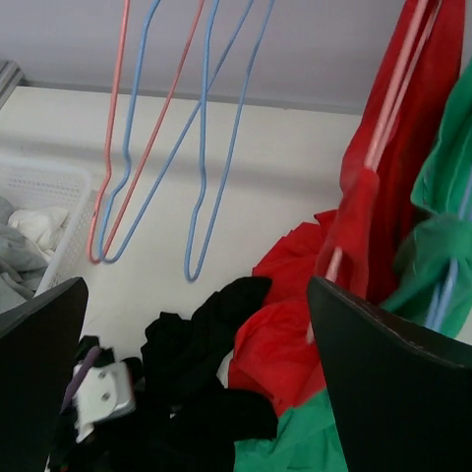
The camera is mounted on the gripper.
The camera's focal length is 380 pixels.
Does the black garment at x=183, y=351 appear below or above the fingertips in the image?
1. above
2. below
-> 2
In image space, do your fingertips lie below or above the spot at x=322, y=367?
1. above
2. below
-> 1
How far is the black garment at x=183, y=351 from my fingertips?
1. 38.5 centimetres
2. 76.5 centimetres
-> 1
